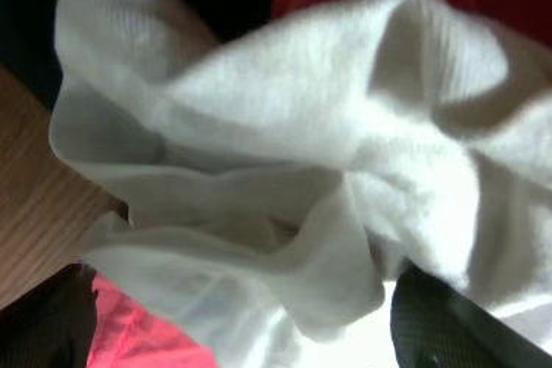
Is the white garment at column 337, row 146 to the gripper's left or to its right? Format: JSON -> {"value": "right"}
